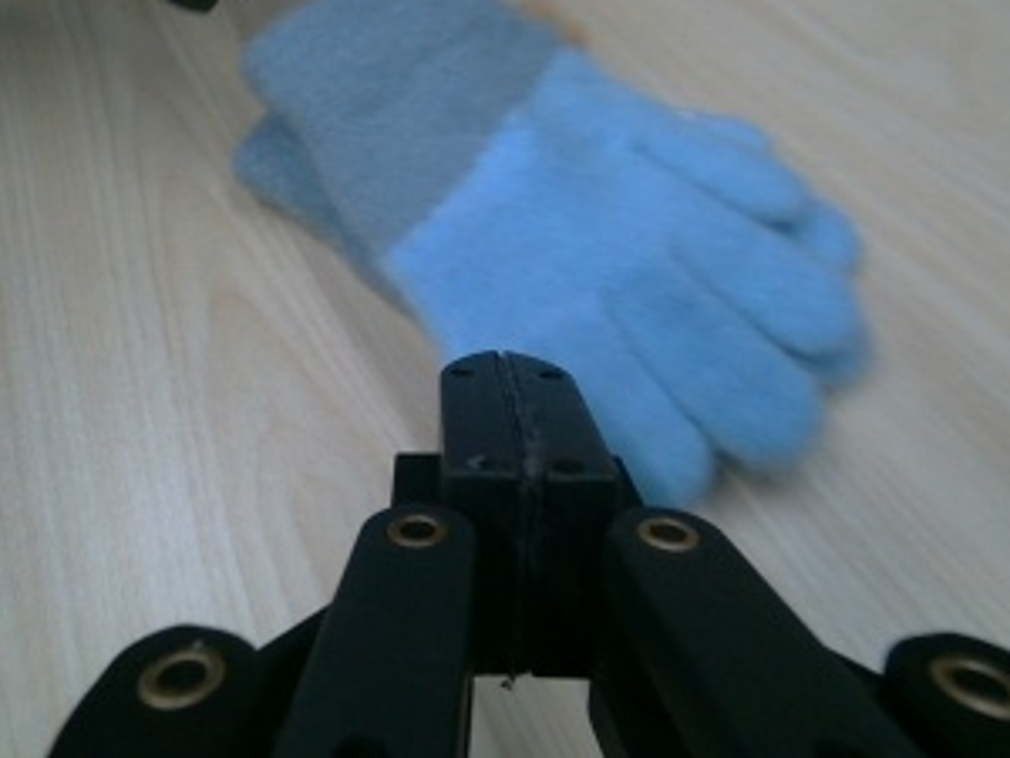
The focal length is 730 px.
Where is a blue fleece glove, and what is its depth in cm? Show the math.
Location: (594, 234)
Opposite edges: (279, 24), (819, 396)
Size in pixels = √((819 - 279)² + (396 - 24)²) = 656 px
Real size ≈ 12.9 cm
Distance = focal length × real size / size in pixels = 730 × 12.9 / 656 = 14.4 cm
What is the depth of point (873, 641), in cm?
11.3
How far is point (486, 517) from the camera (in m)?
0.074
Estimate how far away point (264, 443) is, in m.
0.146
